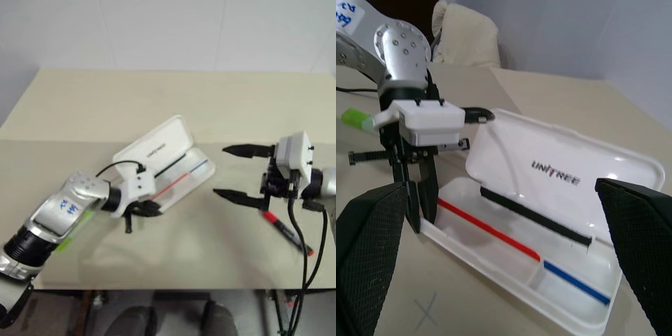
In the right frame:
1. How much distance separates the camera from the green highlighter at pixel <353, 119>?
It's roughly 36.4 cm from the lens.
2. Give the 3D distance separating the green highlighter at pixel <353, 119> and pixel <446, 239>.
Roughly 23.5 cm.
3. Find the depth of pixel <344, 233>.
Its depth is about 6.0 cm.
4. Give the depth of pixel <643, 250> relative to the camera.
I'd say 7.7 cm.
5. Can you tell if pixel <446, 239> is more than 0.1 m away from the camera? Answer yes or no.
Yes.
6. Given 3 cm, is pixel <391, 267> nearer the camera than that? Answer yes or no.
No.
